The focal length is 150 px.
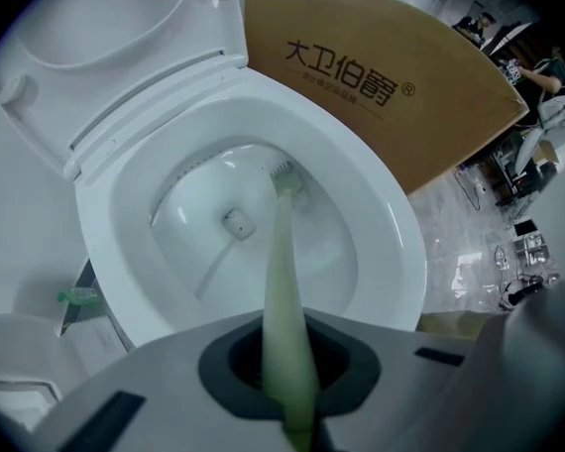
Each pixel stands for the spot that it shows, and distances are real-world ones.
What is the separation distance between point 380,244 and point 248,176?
26.1cm

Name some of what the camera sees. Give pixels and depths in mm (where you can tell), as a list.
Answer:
- toilet bowl (385, 231): 140 mm
- toilet brush (283, 250)

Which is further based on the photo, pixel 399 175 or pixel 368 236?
pixel 399 175

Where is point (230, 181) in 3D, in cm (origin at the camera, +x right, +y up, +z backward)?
(-10.7, 9.2, -29.7)

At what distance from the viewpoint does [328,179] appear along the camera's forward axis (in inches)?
7.61

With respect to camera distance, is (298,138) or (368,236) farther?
(298,138)

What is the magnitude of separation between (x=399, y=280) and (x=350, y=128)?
0.447 meters

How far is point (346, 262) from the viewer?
0.213 metres

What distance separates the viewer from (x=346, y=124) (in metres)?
0.385

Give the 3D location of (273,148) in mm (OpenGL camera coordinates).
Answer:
(-17, 145, -263)

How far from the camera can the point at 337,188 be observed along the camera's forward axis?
0.187 m

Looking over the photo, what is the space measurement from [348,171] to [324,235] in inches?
4.58

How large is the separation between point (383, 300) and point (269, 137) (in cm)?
27.5

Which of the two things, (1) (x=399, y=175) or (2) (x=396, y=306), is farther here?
(1) (x=399, y=175)

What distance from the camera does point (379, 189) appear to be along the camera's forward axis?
0.141 m

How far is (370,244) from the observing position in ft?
0.532

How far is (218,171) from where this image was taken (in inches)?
11.21

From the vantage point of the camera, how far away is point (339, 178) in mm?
176
